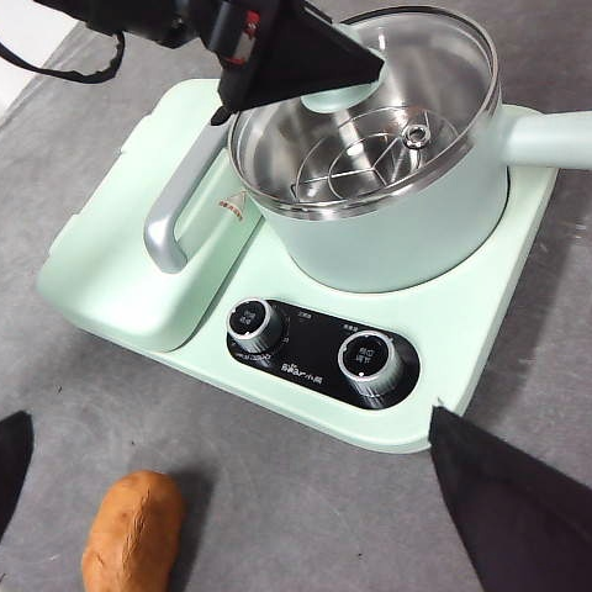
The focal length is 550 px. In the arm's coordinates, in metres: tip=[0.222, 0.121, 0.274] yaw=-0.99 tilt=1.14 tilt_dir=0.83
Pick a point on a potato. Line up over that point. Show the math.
Potato: at (131, 549)
Going straight down, the gripper lands: below the image
Gap right in the image ≈ -0.174 m
Gap up in the image ≈ 0.045 m
Image right, in the arm's axes = (cos(yaw), sin(yaw)) = (cos(-0.99), sin(-0.99)) = (0.549, -0.836)
Image up, in the arm's axes = (-sin(yaw), cos(yaw)) = (0.836, 0.549)
Move = gap right · image right + gap up · image up = -0.174 · (0.549, -0.836) + 0.045 · (0.836, 0.549) = (-0.058, 0.170) m
Goal = tip + move = (0.222, 0.121) + (-0.058, 0.170) = (0.164, 0.291) m
Distance to move = √((-0.058)² + 0.170²) = 0.180 m
Lined up before the move (within 0.02 m)? 0.180 ≥ 0.02, so no
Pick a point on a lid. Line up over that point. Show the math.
Lid: at (310, 165)
Going straight down, the gripper lands: below the image
Gap right in the image ≈ -0.006 m
Gap up in the image ≈ 0.240 m
Image right, in the arm's axes = (cos(yaw), sin(yaw)) = (cos(-0.99), sin(-0.99)) = (0.549, -0.836)
Image up, in the arm's axes = (-sin(yaw), cos(yaw)) = (0.836, 0.549)
Move = gap right · image right + gap up · image up = -0.006 · (0.549, -0.836) + 0.240 · (0.836, 0.549) = (0.197, 0.137) m
Goal = tip + move = (0.222, 0.121) + (0.197, 0.137) = (0.419, 0.258) m
Distance to move = √(0.197² + 0.137²) = 0.240 m
Lined up before the move (within 0.02 m)? 0.240 ≥ 0.02, so no
